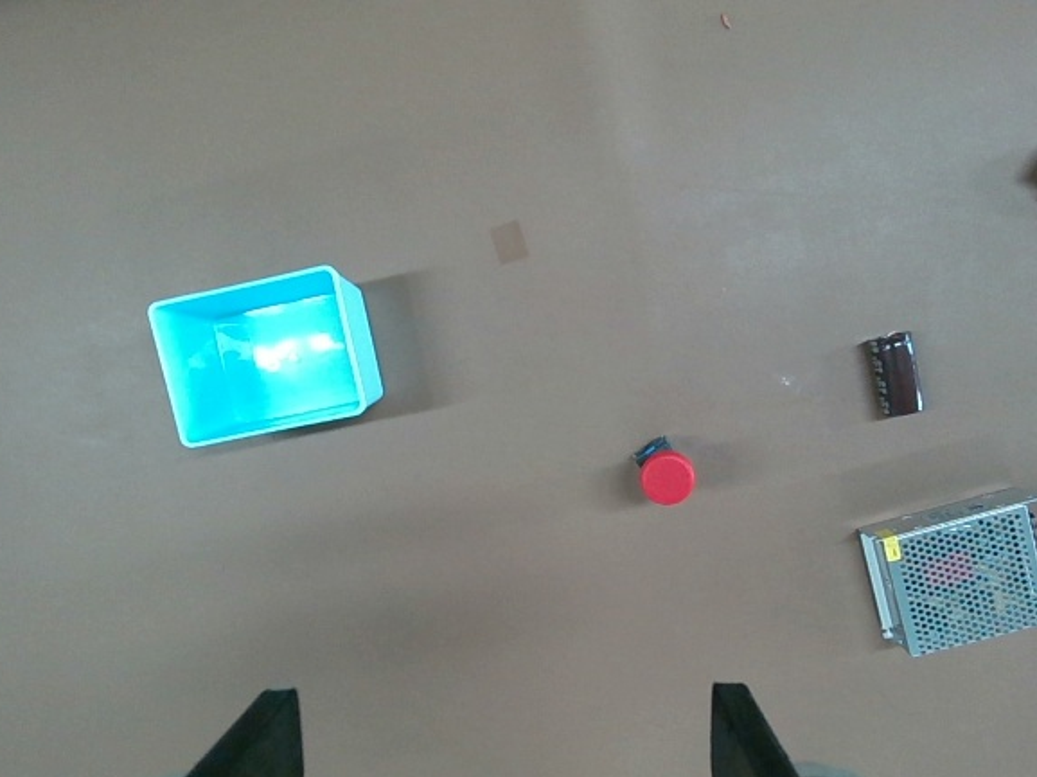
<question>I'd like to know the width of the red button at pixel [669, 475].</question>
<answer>Approx. 3.9 cm</answer>
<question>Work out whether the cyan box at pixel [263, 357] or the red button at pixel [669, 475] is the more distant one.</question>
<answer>The cyan box</answer>
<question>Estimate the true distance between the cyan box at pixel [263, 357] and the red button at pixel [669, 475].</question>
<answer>Approx. 34.4 cm</answer>
